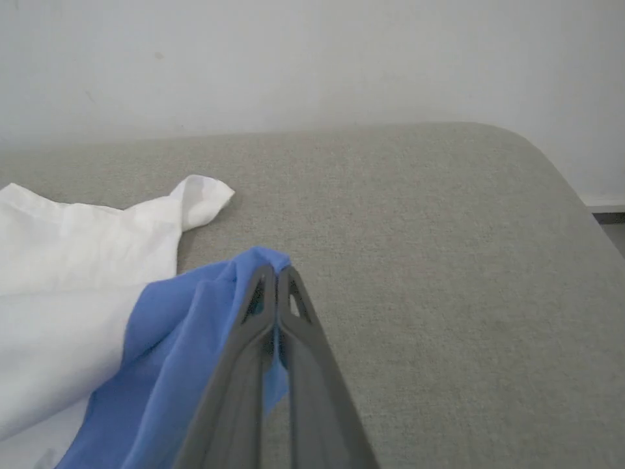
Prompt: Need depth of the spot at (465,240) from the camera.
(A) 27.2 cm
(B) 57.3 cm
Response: (A) 27.2 cm

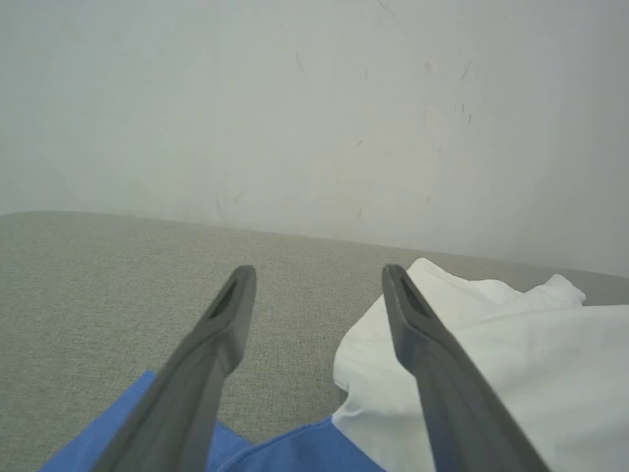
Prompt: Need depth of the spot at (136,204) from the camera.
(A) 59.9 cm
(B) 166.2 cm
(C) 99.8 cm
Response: (A) 59.9 cm

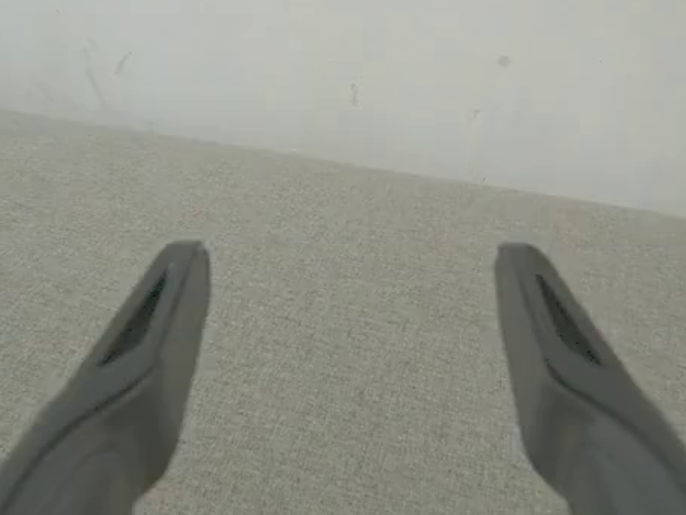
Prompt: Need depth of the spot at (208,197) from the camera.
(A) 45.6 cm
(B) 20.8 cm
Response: (A) 45.6 cm

